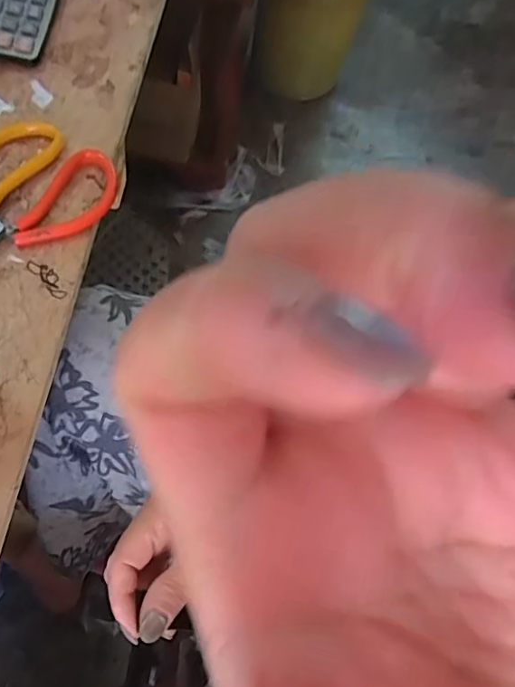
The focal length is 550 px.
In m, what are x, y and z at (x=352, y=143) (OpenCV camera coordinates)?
(0.216, -0.477, 1.549)

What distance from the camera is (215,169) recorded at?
53.88 inches

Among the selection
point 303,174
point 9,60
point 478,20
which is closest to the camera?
point 9,60

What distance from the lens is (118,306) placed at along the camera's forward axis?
0.539m

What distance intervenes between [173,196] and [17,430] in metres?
1.089

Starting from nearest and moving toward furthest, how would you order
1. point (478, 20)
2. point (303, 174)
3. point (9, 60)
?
1. point (9, 60)
2. point (303, 174)
3. point (478, 20)

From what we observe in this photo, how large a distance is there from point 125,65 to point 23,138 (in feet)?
0.412

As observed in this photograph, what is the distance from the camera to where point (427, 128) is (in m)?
1.584

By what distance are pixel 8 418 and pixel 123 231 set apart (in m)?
0.974

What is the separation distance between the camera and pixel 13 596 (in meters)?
0.878

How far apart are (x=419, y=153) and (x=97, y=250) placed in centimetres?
81.8

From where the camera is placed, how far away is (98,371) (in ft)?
1.662

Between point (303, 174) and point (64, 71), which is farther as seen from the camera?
point (303, 174)

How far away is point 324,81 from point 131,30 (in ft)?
3.642

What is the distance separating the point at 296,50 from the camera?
1.483m

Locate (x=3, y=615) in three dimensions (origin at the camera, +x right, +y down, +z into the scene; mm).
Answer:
(-445, 476, 850)

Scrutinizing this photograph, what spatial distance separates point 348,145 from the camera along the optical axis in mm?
1541

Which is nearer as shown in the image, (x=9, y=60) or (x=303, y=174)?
(x=9, y=60)

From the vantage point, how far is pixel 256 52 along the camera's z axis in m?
1.468

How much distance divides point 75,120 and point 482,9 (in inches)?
69.70

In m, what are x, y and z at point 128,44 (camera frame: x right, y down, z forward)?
(-0.123, -0.265, 0.545)

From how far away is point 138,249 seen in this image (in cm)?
126.9

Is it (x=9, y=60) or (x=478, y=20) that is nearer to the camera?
(x=9, y=60)
